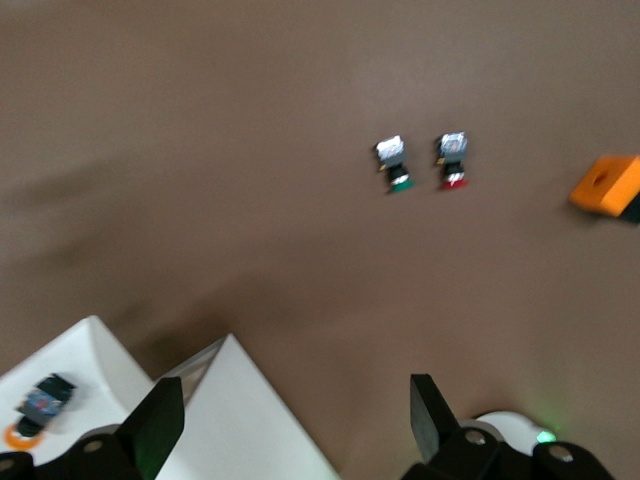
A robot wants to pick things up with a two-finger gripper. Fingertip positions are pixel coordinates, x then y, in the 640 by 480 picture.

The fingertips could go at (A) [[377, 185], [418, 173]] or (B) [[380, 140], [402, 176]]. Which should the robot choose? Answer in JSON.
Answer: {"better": "A", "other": "finger_hits_object"}

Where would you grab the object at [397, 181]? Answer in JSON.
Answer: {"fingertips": [[373, 170], [409, 160]]}

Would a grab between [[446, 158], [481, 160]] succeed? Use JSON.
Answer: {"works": false, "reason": "finger_hits_object"}

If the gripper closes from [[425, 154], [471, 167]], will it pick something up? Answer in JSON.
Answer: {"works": true}

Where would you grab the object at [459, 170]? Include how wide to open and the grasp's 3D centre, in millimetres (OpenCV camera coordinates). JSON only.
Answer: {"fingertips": [[430, 162], [468, 159]], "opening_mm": 56, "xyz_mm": [193, -122, 586]}

